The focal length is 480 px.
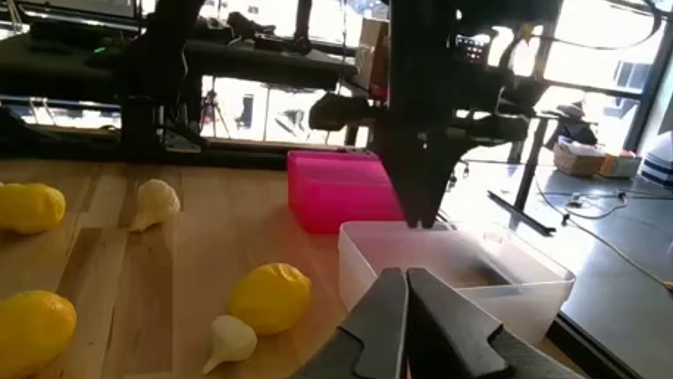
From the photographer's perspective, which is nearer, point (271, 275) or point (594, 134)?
point (271, 275)

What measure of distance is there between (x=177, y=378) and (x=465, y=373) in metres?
0.303

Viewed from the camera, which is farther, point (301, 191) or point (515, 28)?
point (301, 191)

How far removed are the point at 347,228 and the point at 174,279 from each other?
0.162 meters

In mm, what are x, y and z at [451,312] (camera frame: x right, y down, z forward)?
(20, 21, 79)

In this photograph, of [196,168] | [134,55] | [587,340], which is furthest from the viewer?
[196,168]

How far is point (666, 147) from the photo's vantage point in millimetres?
4546

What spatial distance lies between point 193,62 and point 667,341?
222.5 centimetres

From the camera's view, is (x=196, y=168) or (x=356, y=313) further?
(x=196, y=168)

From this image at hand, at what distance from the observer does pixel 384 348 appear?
0.066 meters

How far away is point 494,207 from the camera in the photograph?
3413 mm

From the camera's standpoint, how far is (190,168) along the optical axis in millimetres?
724

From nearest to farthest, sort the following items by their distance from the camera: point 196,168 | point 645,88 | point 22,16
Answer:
point 196,168, point 22,16, point 645,88

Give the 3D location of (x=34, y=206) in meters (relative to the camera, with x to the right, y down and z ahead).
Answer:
(-0.281, 0.016, 0.462)

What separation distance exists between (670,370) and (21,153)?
7.280 feet

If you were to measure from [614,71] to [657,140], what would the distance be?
0.832m

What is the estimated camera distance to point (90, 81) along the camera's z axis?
948 mm

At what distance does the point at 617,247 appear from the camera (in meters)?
3.022

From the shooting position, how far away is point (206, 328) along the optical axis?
1.227 ft

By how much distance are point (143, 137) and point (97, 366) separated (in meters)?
0.449

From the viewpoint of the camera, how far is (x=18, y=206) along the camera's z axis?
1.494ft

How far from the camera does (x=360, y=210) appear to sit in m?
0.568

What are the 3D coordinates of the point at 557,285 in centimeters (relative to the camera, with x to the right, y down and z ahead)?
(18.1, 7.9, 37.7)
